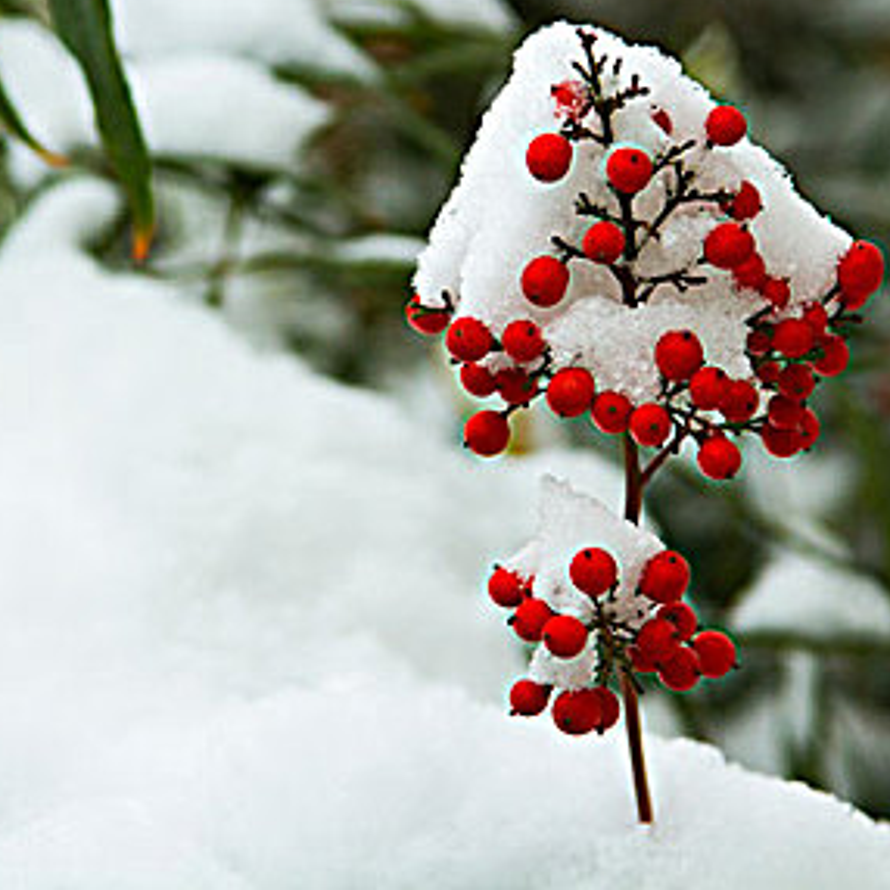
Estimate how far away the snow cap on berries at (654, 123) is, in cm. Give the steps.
Opposite edges: (476, 133), (827, 298)
True size ≈ 7.1 cm
Apparent size = √((827 − 476)² + (298 − 133)²) = 388 px
Focal length ≈ 4390 px
Depth = focal length × true size ÷ apparent size = 4390 × 7.1 ÷ 388 = 80.3 cm
